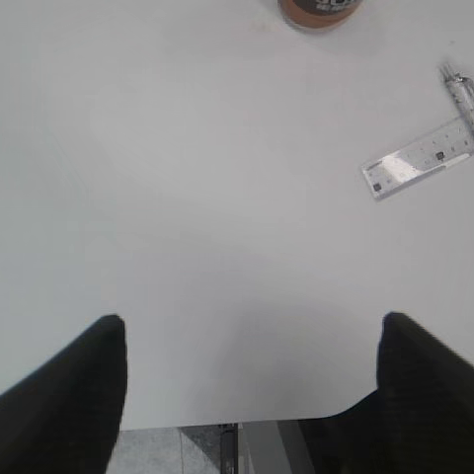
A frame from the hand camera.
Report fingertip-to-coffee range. 10.2 inches
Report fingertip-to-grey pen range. 12.0 inches
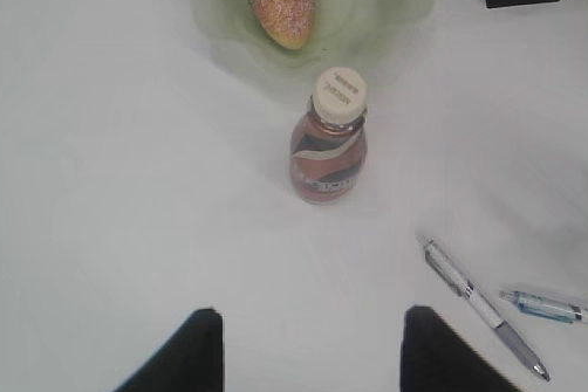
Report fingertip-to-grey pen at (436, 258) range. 14.5 inches
